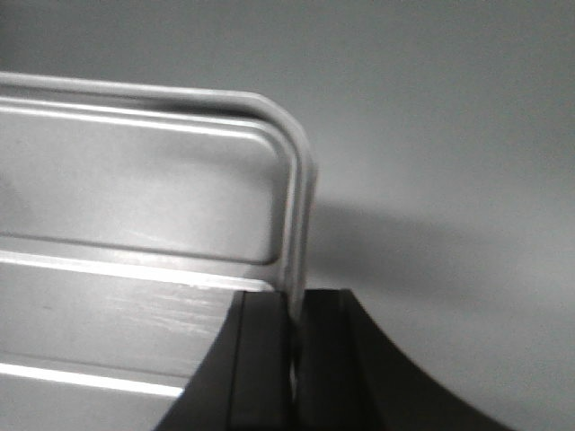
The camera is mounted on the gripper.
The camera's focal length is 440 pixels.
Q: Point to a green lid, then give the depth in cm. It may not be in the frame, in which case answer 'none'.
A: none
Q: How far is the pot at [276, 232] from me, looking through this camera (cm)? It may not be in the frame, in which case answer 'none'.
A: none
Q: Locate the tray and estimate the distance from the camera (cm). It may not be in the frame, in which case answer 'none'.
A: [136, 206], 13.7 centimetres
